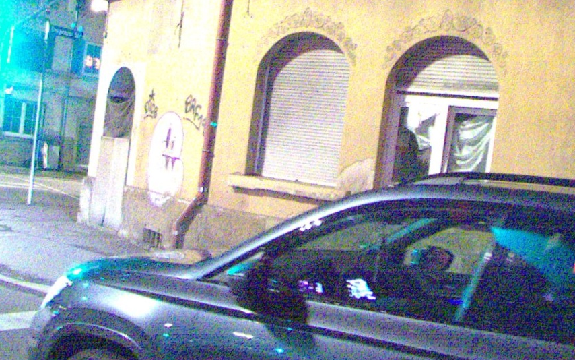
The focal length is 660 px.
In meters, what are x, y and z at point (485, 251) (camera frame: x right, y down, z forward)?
(0.72, 0.25, 2.38)

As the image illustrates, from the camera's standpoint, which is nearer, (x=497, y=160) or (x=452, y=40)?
(x=497, y=160)

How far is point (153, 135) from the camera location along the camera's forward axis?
33.7 feet

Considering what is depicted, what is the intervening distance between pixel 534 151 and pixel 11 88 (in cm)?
2577

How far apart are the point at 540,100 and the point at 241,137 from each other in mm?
3709

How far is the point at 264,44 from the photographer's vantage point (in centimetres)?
844

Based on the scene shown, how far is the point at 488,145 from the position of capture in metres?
7.36

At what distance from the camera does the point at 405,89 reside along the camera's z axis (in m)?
7.70

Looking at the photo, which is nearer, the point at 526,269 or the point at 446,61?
the point at 526,269

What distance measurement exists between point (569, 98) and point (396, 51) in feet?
6.43

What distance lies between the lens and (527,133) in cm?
676

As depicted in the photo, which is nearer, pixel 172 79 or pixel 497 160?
pixel 497 160

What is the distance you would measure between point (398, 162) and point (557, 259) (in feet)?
19.4

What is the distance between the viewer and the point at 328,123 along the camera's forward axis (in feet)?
26.9

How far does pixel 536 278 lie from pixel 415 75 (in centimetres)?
582

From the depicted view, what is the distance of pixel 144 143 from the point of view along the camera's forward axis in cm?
1048

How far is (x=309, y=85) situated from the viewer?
27.6ft

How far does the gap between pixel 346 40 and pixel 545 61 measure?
2.33 m

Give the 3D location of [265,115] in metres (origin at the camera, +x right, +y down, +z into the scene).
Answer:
(-0.28, -0.80, 8.67)

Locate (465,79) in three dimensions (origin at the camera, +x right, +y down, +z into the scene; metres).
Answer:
(1.99, -1.08, 7.33)

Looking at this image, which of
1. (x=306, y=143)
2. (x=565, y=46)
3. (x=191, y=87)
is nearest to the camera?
(x=565, y=46)

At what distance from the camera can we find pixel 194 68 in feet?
30.9

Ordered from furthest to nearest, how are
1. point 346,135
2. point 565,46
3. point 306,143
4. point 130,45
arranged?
point 130,45
point 306,143
point 346,135
point 565,46
